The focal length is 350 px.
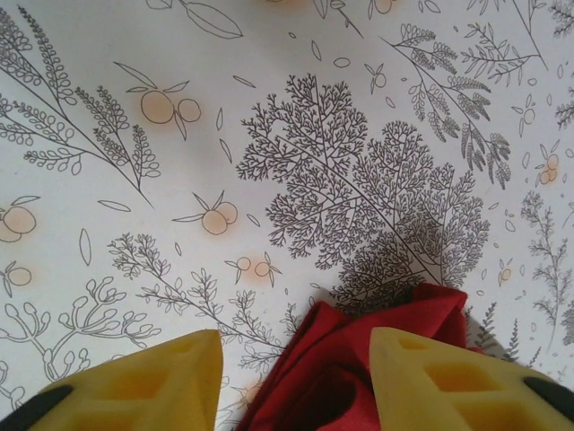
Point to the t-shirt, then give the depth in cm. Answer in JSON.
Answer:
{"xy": [359, 328], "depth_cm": 16.2}

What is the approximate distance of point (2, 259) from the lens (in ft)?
0.390

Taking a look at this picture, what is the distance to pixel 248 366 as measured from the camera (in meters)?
0.165

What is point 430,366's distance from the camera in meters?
0.069

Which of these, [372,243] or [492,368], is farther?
[372,243]

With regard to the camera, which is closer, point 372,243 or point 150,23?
point 150,23

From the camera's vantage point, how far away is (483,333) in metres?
0.222

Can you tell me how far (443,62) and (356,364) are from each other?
0.479ft

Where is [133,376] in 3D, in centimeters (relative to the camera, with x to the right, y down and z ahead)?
(-3.2, 3.3, 7.1)

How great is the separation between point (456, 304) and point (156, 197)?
0.467 ft

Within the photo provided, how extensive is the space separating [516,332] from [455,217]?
111mm

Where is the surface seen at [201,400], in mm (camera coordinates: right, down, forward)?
(-19, 40, 75)

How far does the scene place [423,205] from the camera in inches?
7.01

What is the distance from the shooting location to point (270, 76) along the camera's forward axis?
0.135m

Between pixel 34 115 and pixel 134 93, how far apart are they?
0.103 feet

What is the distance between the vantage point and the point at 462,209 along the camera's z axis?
0.617 feet

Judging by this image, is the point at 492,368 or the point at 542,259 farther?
the point at 542,259

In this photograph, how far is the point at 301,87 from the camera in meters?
0.141
